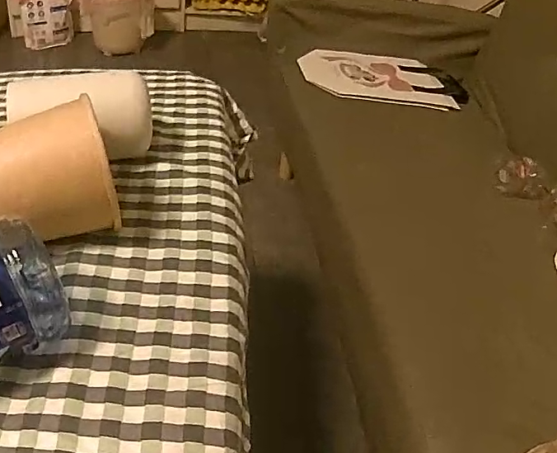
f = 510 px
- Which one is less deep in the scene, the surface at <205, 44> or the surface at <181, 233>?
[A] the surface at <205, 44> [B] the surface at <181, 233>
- [B] the surface at <181, 233>
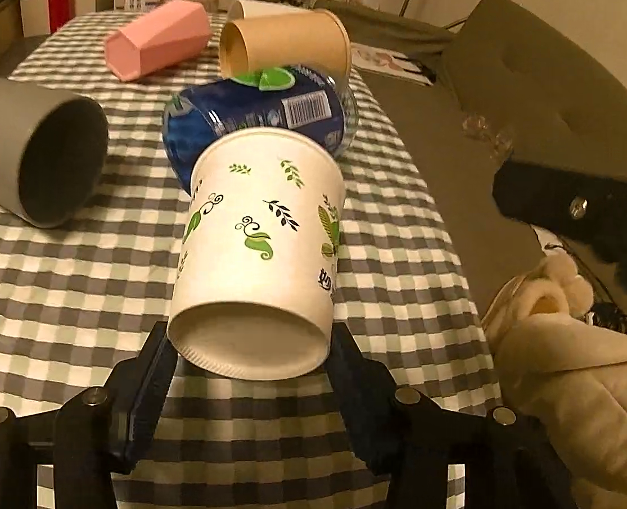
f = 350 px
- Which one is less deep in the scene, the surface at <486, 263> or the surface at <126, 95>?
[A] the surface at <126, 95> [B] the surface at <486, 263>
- [A] the surface at <126, 95>
